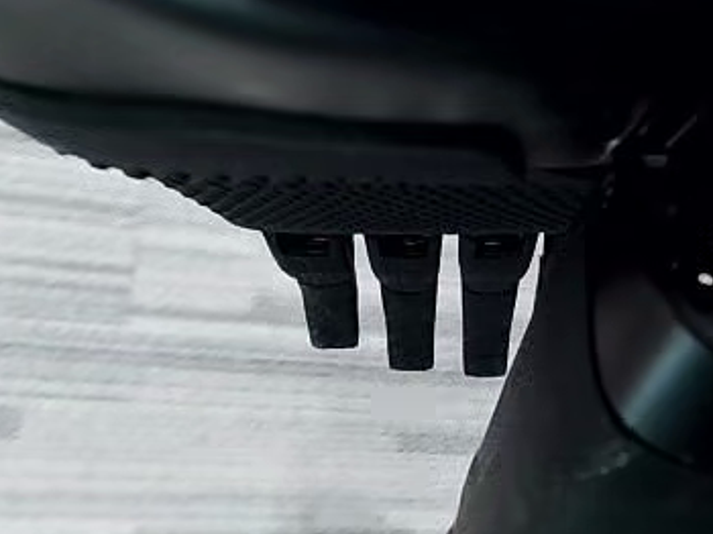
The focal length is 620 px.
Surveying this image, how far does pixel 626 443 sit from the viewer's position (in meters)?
0.056

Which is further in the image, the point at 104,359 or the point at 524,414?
the point at 104,359

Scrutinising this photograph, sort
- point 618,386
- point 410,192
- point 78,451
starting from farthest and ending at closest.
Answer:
1. point 78,451
2. point 410,192
3. point 618,386

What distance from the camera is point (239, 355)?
23.39 inches

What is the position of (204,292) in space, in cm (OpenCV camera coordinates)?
(-14.0, 2.6, 62.1)

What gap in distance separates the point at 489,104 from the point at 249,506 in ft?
1.752

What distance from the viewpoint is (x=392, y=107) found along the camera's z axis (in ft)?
0.200

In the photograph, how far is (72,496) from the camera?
532 millimetres

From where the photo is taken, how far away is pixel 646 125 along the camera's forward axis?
0.058 metres

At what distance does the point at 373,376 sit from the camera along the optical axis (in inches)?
23.33

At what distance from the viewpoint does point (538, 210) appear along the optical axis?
0.076 meters

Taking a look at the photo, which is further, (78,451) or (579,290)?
(78,451)

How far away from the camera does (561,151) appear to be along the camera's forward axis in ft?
0.202

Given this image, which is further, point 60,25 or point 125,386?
point 125,386

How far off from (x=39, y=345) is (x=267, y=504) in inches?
9.50

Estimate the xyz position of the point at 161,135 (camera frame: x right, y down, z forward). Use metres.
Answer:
(-0.019, -0.013, 0.068)

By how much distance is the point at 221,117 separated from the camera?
0.214 feet

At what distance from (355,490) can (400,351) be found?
1.369ft

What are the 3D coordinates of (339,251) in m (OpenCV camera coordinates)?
(-0.003, -0.003, 0.124)

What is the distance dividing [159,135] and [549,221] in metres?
0.045

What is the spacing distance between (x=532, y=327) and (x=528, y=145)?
0.87 inches

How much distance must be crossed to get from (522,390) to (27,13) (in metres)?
0.059

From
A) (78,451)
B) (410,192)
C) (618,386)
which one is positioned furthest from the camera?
(78,451)
